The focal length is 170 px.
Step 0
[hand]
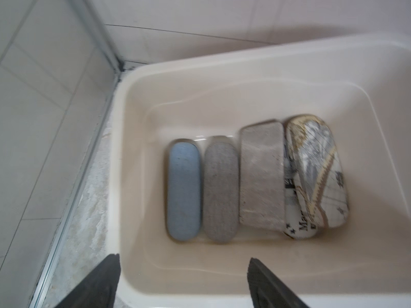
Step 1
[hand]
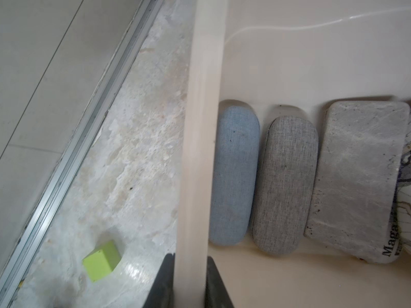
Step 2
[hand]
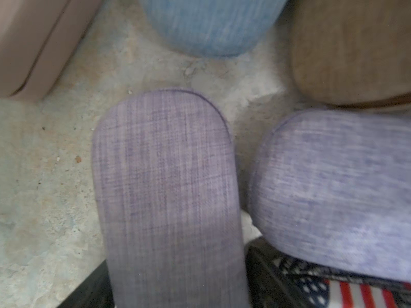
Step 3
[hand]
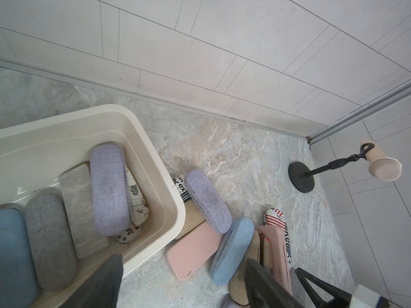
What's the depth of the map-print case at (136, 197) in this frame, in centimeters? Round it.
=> Around 33 centimeters.
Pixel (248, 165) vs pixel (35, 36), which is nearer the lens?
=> Should be pixel (35, 36).
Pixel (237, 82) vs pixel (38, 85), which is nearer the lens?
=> Pixel (38, 85) sits closer.
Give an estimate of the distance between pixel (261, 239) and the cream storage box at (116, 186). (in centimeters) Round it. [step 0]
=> Around 25 centimeters.
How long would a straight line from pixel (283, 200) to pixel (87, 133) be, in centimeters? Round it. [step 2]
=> The distance is about 10 centimeters.
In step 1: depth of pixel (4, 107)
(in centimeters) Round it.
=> 16 centimeters from the camera.
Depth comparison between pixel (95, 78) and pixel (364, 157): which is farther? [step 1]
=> Pixel (95, 78).
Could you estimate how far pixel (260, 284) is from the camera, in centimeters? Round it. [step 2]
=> Looks like 8 centimeters.
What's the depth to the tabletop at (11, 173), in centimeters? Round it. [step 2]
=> Around 9 centimeters.
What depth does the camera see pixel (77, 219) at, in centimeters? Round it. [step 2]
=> Around 9 centimeters.
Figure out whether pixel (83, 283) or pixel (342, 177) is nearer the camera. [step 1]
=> I'd say pixel (342, 177).
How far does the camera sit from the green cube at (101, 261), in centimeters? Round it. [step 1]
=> 19 centimeters from the camera.
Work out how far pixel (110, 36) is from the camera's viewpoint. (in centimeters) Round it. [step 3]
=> 40 centimeters from the camera.
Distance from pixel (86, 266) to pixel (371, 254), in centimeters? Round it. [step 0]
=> My estimate is 42 centimeters.
